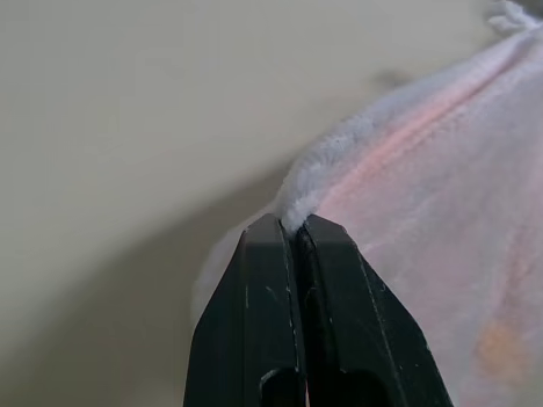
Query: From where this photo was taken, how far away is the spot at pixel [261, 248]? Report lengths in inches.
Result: 3.0 in
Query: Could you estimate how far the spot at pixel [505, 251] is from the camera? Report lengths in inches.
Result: 7.0 in
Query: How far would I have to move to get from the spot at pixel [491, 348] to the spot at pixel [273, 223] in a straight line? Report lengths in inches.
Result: 4.5 in
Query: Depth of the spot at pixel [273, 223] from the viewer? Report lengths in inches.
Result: 3.5 in
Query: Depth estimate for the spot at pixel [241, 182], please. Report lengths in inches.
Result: 8.1 in
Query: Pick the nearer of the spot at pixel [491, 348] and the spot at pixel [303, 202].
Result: the spot at pixel [303, 202]
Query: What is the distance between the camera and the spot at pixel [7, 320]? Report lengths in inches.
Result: 5.6 in
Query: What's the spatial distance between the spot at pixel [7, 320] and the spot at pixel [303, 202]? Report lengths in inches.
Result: 4.3 in
